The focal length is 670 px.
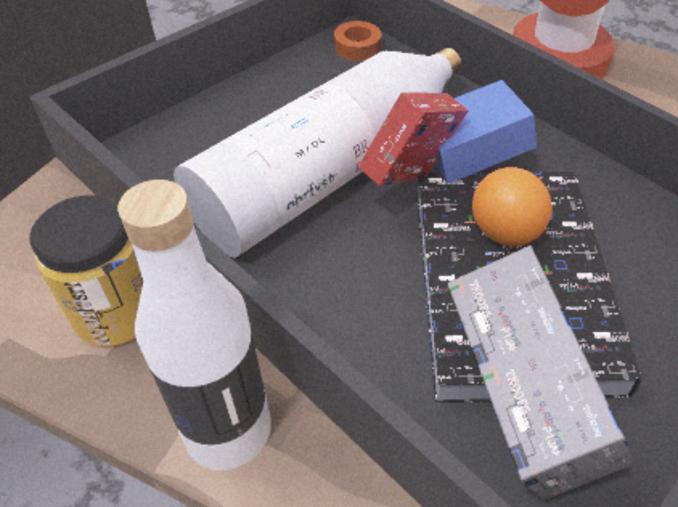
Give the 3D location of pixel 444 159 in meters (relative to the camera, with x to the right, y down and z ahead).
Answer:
(0.092, -0.082, 0.581)

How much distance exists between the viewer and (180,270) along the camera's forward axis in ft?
1.10

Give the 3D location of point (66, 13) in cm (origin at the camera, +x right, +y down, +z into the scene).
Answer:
(-41.6, -37.0, 106.0)

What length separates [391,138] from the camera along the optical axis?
531 millimetres

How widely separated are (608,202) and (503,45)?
199 millimetres

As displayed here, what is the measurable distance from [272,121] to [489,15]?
41.4cm

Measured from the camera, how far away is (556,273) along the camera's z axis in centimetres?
53.3

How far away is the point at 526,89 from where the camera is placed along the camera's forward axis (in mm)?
690

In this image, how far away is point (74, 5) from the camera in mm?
1067

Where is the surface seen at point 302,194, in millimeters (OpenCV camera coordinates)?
(-30, -50, 569)

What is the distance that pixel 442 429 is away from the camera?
1.590 ft

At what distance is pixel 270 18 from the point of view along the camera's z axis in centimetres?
74.7

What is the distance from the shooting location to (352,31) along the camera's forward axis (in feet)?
2.59

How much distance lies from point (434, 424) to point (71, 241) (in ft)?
0.92

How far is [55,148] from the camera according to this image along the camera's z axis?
0.66 m
